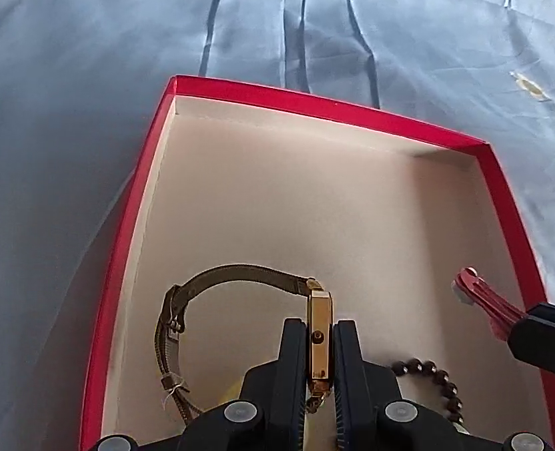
i need the depth for the watch at <318, 343>
Use a full sentence.
Answer: The camera sees the watch at <318, 343> at a depth of 112 millimeters.
What depth does the camera see point <122, 327> at? Use a full sentence.
Answer: From the lens, point <122, 327> is about 159 millimeters away.
How far away does point <221, 351> sit from the point where this was shot? Use a full sentence.
Answer: From the viewpoint of this photo, point <221, 351> is 167 millimeters away.
Which would the camera see as farther away: point <493, 181> or point <333, 68>? Use a full sentence.
Answer: Between point <493, 181> and point <333, 68>, the one lying at greater depth is point <333, 68>.
Point <442, 283> — depth? Use a full sentence.
Answer: Point <442, 283> has a depth from the camera of 210 millimeters.
Which is closest to the camera between point <323, 279> and point <388, 33>? Use a full sentence.
Answer: Between point <388, 33> and point <323, 279>, the nearer to the camera turns out to be point <323, 279>.
If you measured straight from point <493, 181> to the watch at <318, 343> with a ruler, what would you get? Use a full sentence.
Answer: The segment joining point <493, 181> and the watch at <318, 343> has a length of 193 millimeters.
